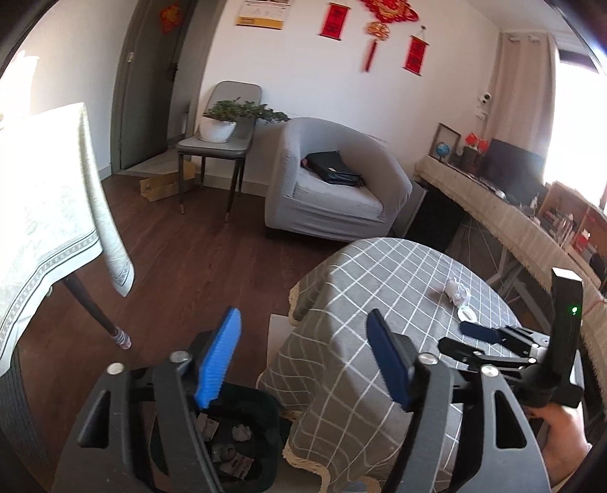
| the potted plant at (228, 120) distance from viewpoint | 1.080m |
| the grey chair at (220, 148) distance from viewpoint | 1.109m |
| the dark trash bin at (250, 440) distance from viewpoint | 0.465m |
| point (228, 334) distance from viewpoint | 0.099m |
| the grey armchair at (335, 218) distance from viewpoint | 1.158m |
| point (429, 288) distance from viewpoint | 0.369m |
| depth to point (334, 178) | 1.220m |
